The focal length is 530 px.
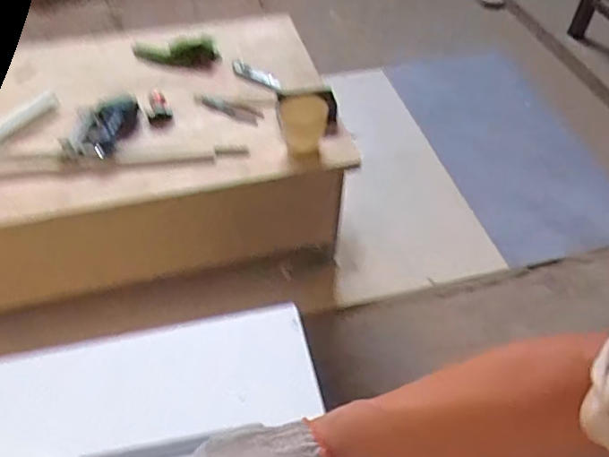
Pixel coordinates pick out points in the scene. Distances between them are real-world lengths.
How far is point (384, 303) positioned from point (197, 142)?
2.573ft

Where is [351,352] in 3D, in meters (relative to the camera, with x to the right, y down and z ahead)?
(0.147, 0.388, 1.666)

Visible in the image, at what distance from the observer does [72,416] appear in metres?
0.96

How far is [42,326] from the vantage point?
1609 millimetres

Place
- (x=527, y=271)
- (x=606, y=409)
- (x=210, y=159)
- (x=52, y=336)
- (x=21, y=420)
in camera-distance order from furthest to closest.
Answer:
(x=527, y=271)
(x=52, y=336)
(x=210, y=159)
(x=21, y=420)
(x=606, y=409)

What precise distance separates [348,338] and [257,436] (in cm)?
126.7

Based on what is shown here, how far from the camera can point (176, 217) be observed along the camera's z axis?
5.089 feet

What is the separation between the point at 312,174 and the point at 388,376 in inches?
27.04

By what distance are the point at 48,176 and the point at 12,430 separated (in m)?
0.75

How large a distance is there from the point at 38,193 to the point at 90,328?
1.497 ft

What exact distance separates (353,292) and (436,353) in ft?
1.10

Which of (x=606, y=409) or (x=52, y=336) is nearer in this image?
(x=606, y=409)

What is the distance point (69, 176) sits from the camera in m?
1.45

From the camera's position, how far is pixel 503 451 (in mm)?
421

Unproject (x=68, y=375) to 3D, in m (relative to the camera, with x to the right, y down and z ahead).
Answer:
(-0.442, 0.274, 0.996)

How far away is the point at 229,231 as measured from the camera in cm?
160.7

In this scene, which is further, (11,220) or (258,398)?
(11,220)

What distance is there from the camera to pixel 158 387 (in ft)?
3.29

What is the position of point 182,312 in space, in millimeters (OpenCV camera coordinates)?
(-402, 276, 1752)

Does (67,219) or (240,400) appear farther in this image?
(67,219)

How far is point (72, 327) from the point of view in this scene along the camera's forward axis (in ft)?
5.41

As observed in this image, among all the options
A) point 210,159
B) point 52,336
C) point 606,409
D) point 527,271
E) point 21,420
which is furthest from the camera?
point 527,271

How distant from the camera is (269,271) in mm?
1720
